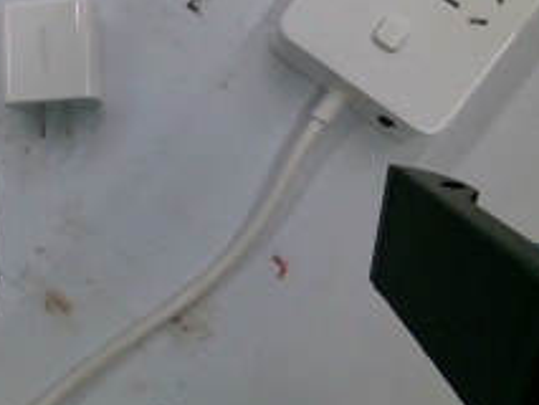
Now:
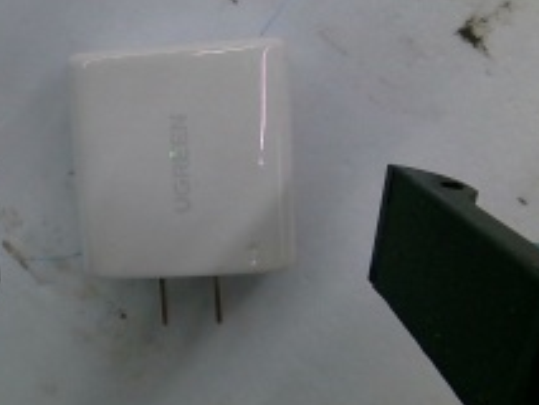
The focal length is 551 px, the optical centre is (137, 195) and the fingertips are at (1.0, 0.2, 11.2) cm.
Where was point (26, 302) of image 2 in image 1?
out of view
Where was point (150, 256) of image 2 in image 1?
[32, 92]
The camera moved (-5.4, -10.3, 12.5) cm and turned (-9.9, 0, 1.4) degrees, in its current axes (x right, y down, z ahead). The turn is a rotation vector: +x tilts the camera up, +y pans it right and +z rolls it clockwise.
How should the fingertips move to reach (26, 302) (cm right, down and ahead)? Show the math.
In image 1: out of view, so can't triangulate
Depth by eye: about 15.1 cm
Right of the camera = (x - centre x) * depth / focal length = (26 - 137) * 15.1 / 551 = -3.0 cm
Down from the camera = (y - centre y) * depth / focal length = (302 - 195) * 15.1 / 551 = 2.9 cm
From the fingertips = (right, down, depth) - fingertips = (-3.0, 2.9, 15.1) - (1.0, 0.2, 11.2) = (-4.0, 2.7, 3.9) cm
Between the fingers? no
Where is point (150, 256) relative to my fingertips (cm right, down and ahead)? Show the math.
In image 1: (32, 92)
Lens distortion: small
Without the rotation = (32, 92) rotated by (9.9, 0, -1.4) degrees = (23, -8)
Disparity in y = -8 - 256 = -264 px
Pixels from centre = -8 - 195 = -203 px
Depth = (focal length * move down - pixels from centre * move ahead) / disparity = (551 * (-10.3) - (-203) * 12.5) / (-264) = (-5675.3 - (-2537.5)) / (-264) = -3137.8 / (-264) = 11.9 cm
Right of the camera = (x - centre x) * depth / focal length = (150 - 137) * 11.9 / 551 = 0.3 cm
Down from the camera = (y - centre y) * depth / focal length = (256 - 195) * 11.9 / 551 = 1.3 cm
From the fingertips = (right, down, depth) - fingertips = (0.3, 1.3, 11.9) - (1.0, 0.2, 11.2) = (-0.7, 1.1, 0.7) cm
Between the fingers? maybe
